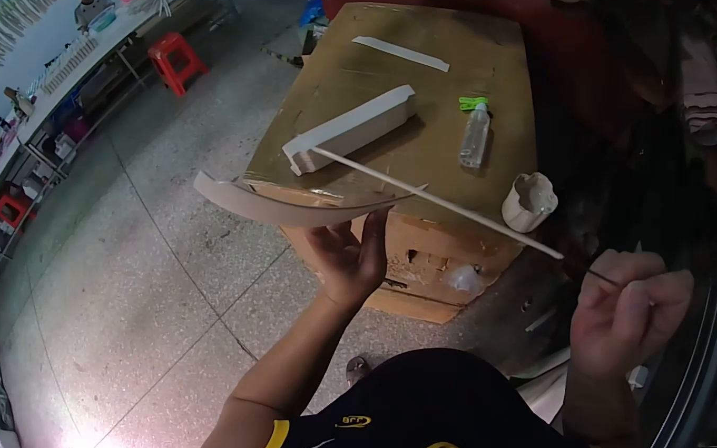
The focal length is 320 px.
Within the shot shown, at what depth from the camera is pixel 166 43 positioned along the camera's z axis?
5.951 ft

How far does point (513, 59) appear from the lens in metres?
0.608

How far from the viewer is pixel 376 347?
4.230 ft

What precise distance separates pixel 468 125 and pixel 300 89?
348 mm

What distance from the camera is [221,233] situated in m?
1.598

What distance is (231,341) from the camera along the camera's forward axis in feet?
4.466

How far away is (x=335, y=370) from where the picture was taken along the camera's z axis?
127.3cm

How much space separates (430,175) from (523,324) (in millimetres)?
950

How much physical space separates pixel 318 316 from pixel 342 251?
3.53 inches

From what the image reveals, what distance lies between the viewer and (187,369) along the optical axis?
51.31 inches

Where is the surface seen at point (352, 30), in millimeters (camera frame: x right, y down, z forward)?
(-9, -477, 694)

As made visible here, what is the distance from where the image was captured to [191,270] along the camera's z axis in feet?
5.009

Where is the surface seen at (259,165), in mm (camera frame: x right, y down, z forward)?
(-175, -104, 548)

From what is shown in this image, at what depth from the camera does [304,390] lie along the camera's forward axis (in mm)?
358

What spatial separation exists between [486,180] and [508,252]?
0.408ft

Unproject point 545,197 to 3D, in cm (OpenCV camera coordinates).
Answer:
(27.4, -3.4, 41.2)
